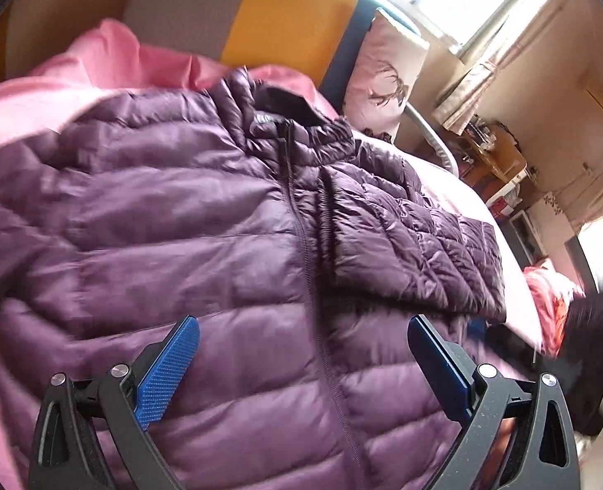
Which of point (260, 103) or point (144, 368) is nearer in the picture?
point (144, 368)

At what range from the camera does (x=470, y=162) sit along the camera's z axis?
1.446 meters

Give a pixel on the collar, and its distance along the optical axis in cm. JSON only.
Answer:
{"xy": [280, 103], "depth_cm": 28.3}

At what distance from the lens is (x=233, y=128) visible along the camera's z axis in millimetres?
217

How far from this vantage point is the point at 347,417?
5.00 inches

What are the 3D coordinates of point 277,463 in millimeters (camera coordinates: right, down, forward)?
(-13, 112, 94)

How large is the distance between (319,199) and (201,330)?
15.0cm

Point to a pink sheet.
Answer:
[77,66]

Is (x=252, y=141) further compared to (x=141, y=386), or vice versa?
(x=252, y=141)

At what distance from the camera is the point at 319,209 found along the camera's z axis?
214 millimetres

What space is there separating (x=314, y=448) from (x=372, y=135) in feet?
3.271

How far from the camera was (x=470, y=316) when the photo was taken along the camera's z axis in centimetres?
21.8

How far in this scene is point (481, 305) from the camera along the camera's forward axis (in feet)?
0.721

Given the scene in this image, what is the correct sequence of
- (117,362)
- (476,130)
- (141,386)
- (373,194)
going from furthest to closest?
(476,130) > (373,194) > (117,362) > (141,386)

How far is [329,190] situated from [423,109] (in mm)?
1624

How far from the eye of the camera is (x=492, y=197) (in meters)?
1.685

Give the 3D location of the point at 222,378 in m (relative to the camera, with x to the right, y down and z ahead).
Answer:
(-0.041, 0.069, 0.114)

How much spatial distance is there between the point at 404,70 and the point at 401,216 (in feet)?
2.811

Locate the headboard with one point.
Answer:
(288,16)

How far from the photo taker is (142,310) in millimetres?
114
